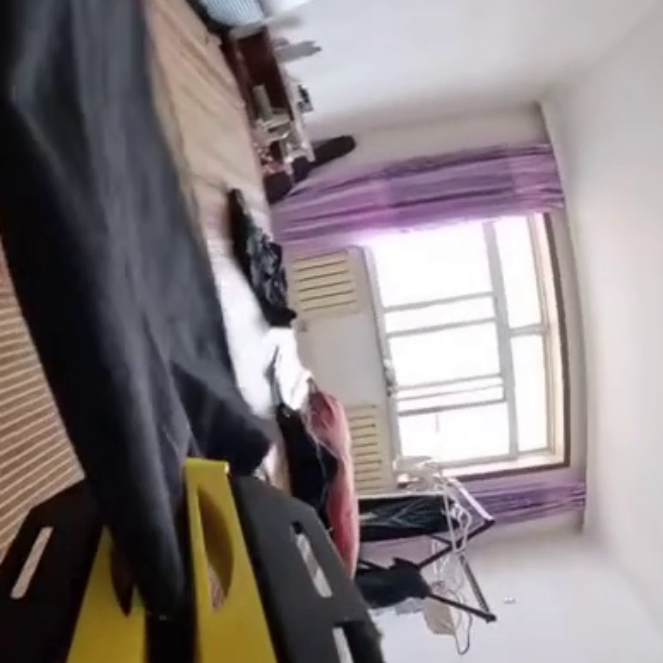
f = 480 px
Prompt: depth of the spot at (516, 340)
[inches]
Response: 184.4 inches

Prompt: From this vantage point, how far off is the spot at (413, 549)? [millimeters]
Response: 3349 millimeters

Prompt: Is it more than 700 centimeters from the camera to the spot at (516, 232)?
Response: Nope

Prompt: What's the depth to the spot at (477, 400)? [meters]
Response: 4.743 meters

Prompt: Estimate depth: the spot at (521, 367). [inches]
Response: 186.2 inches

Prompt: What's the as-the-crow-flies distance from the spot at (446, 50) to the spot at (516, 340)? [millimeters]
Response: 2713 millimeters

